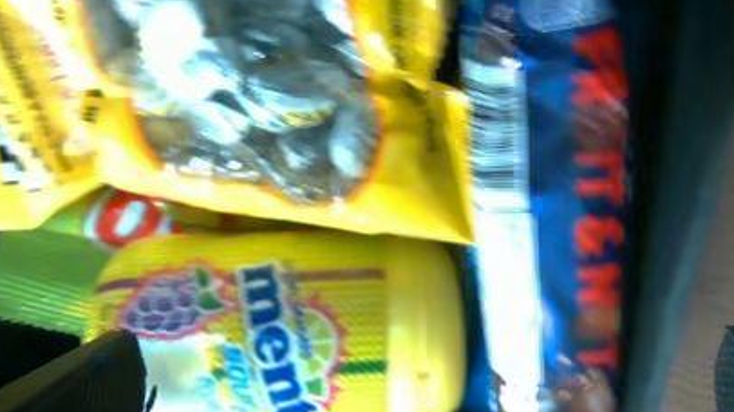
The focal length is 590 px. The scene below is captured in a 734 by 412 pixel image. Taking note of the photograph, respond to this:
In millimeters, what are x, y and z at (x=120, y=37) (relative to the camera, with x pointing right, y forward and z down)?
(-55, 135, -38)

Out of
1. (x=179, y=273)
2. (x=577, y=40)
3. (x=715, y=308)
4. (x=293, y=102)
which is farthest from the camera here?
(x=715, y=308)

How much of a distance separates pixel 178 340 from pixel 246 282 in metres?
0.020

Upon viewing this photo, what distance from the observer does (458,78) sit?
13.1 cm

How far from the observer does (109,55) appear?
0.455 ft

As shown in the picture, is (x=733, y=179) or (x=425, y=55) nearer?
(x=425, y=55)

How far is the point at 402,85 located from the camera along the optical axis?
0.132 metres

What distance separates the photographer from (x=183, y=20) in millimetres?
130

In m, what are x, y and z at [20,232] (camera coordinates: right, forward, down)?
(-0.104, 0.188, 0.007)

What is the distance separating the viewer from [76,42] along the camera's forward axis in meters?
0.139

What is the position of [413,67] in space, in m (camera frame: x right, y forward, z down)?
(0.011, 0.129, -0.031)

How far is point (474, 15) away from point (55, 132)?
0.111m

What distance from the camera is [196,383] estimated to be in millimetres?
149

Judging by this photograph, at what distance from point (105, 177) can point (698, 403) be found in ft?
0.666

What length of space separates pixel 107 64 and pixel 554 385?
131 millimetres

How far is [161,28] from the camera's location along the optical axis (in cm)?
13.1

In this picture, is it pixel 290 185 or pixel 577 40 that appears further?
pixel 290 185

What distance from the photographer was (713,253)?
0.173 m

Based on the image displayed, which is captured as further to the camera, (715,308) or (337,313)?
(715,308)

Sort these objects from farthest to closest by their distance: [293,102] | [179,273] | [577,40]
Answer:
1. [179,273]
2. [293,102]
3. [577,40]

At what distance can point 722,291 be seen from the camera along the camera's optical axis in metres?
0.177

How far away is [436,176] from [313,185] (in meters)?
0.030

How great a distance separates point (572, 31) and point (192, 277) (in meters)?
0.108
